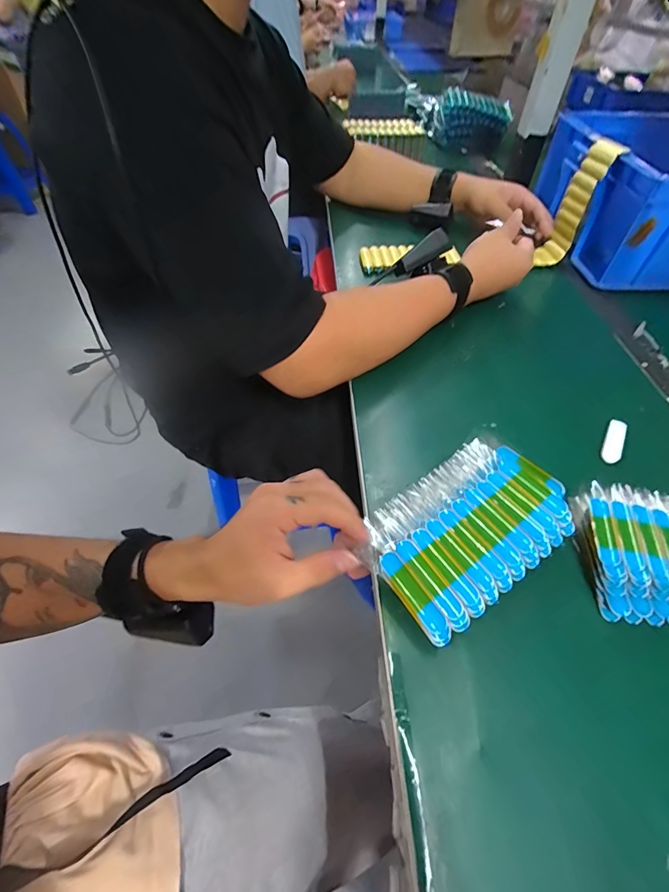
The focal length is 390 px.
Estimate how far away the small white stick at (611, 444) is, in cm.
39.7
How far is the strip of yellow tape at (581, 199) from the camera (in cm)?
58.7
